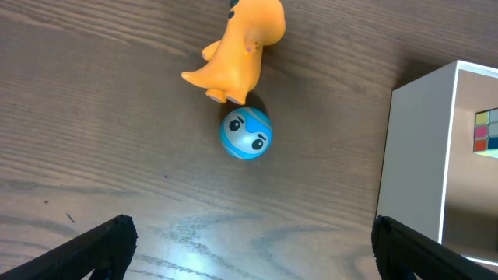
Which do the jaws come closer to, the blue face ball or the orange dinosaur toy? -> blue face ball
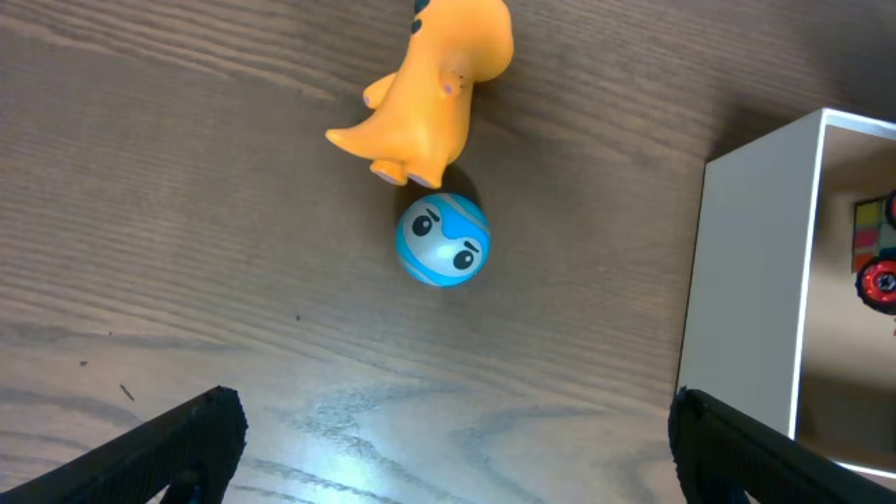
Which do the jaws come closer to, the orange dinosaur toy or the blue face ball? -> blue face ball
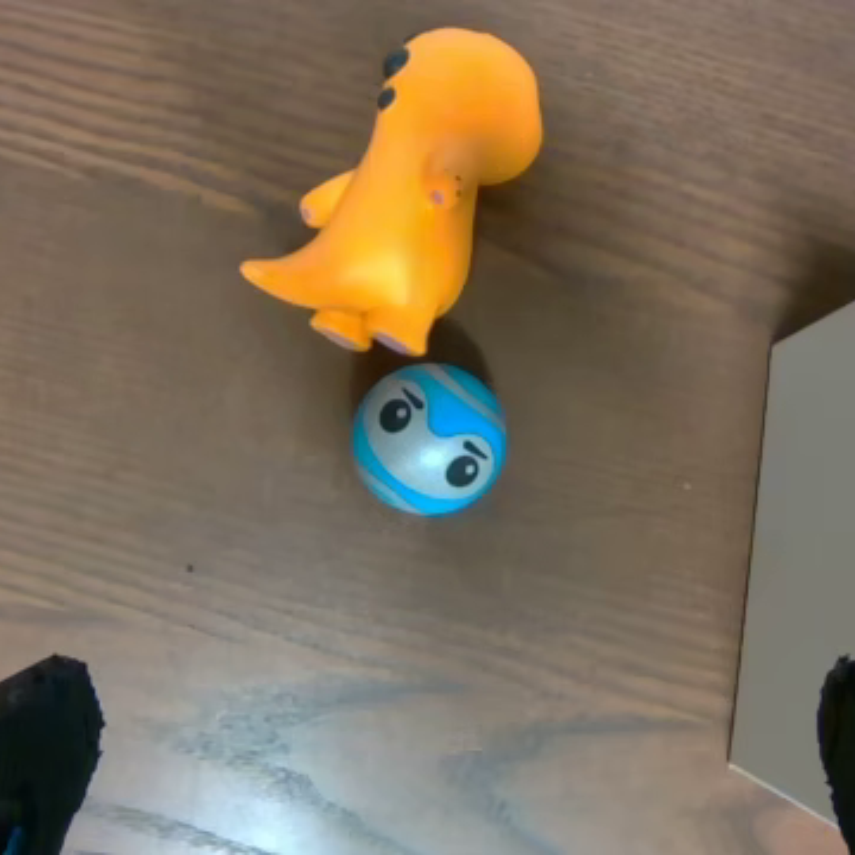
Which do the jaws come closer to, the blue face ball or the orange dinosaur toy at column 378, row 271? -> blue face ball
